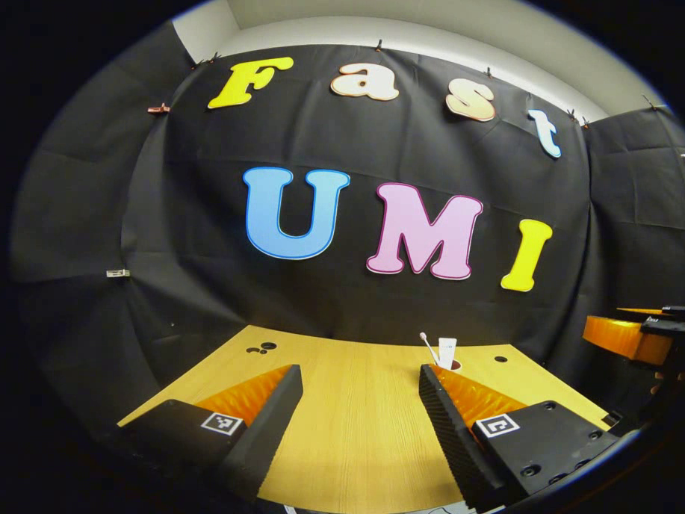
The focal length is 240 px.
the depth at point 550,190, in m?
The camera is 0.533m from point 550,190.

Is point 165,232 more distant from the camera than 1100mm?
Nope.

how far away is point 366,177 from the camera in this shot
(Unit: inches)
Close to 22.9in.

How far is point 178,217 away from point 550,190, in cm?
They're about 120.7cm apart.

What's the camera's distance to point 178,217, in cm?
It's roughly 61.8cm from the lens.

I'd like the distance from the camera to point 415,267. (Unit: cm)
Around 62.2cm.

